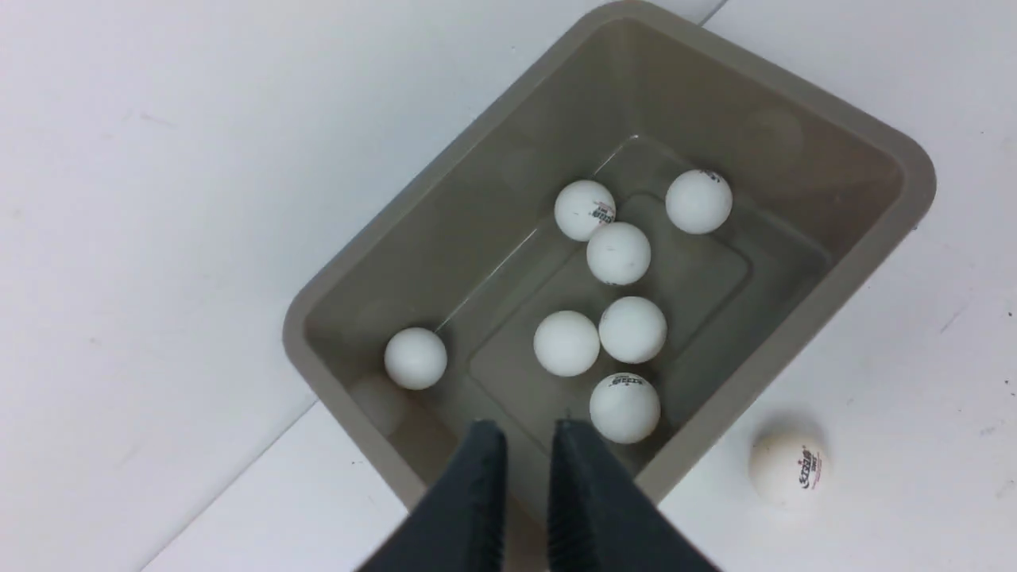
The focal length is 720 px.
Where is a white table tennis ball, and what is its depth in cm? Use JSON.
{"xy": [697, 201], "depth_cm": 43.0}
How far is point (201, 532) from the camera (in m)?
0.47
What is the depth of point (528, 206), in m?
0.49
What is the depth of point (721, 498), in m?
0.39
